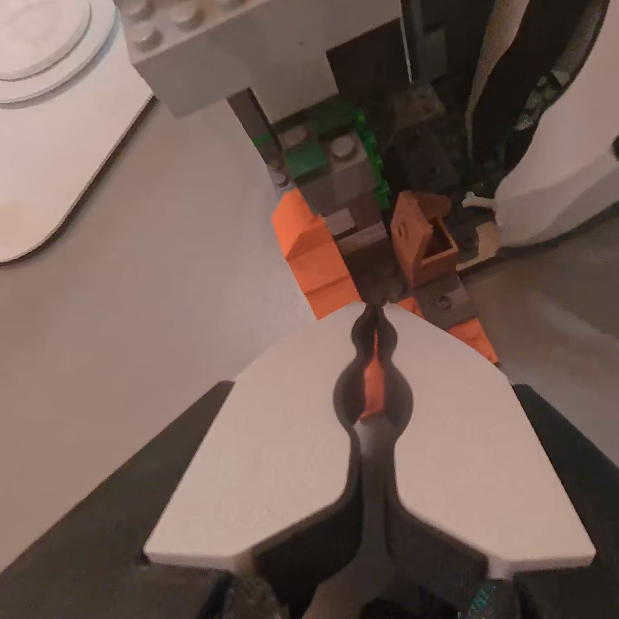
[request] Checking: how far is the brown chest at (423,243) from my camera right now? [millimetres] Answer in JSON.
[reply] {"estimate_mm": 130}
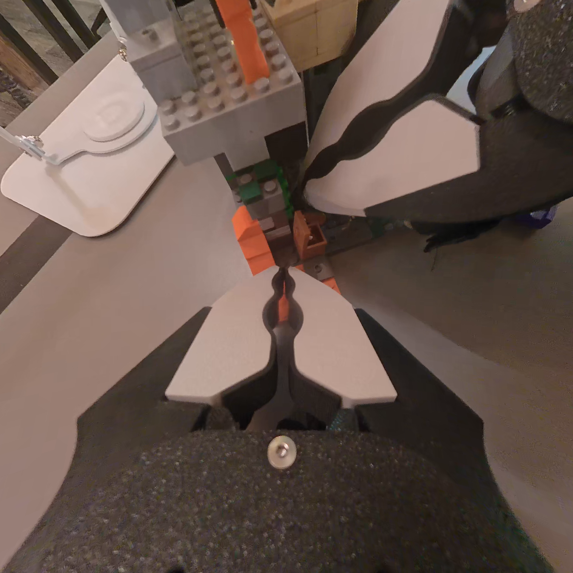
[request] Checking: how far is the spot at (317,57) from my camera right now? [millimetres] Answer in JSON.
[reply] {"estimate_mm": 101}
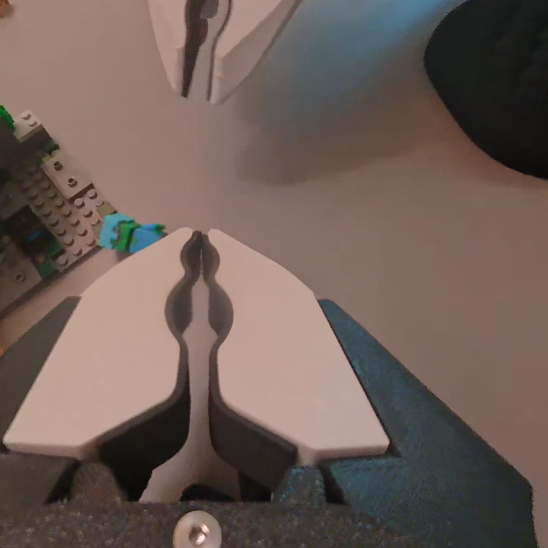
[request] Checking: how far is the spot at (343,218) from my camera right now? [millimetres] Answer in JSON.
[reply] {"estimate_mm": 198}
